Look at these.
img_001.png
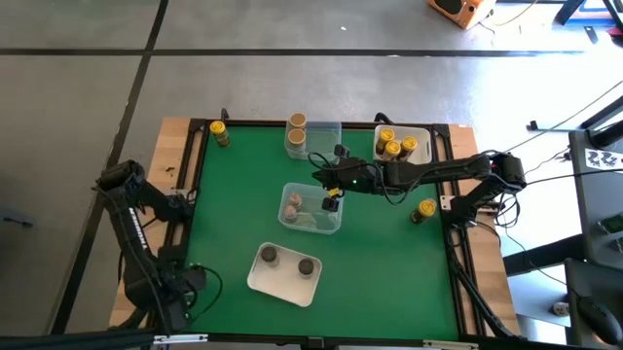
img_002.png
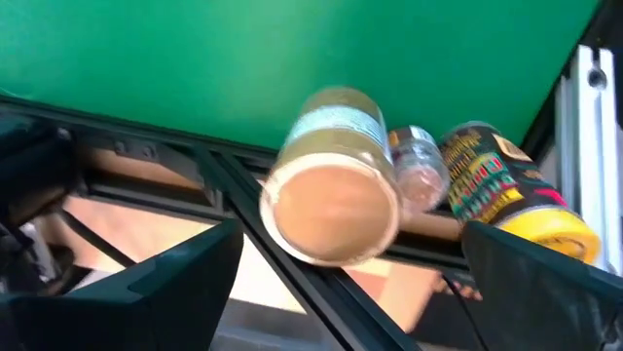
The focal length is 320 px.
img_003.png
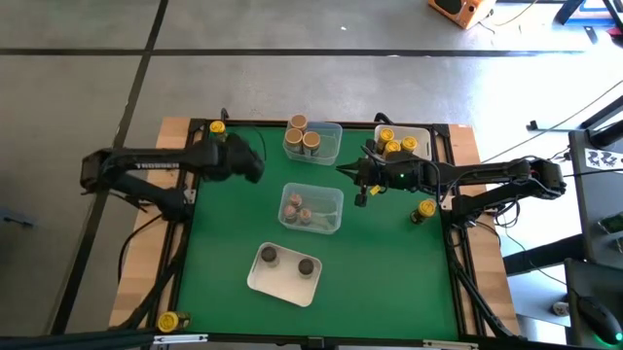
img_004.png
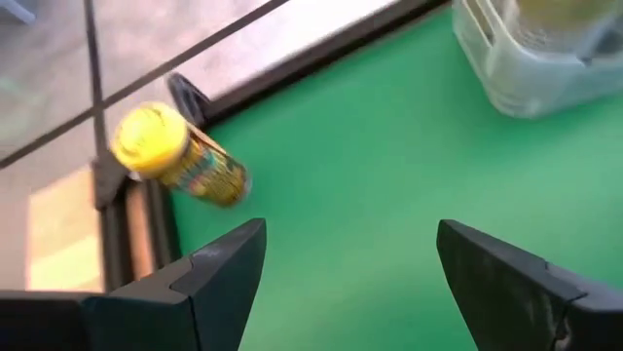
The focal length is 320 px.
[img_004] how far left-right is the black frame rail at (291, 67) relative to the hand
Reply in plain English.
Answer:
The left-right offset of the black frame rail at (291, 67) with respect to the end effector is 3.4 cm left.
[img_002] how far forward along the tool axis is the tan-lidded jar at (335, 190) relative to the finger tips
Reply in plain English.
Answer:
Counting only the direction the gripper points, the tan-lidded jar at (335, 190) is ahead of the jaw tips by 2.2 cm.
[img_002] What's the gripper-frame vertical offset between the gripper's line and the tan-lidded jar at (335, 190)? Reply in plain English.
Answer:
The up/down move of the end effector in its own frame that lines it up with the tan-lidded jar at (335, 190) is 0.7 cm up.
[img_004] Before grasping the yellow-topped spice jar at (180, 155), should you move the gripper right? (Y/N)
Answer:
N
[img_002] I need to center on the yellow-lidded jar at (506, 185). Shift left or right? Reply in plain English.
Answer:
The side of the gripper that the yellow-lidded jar at (506, 185) is on is the right.
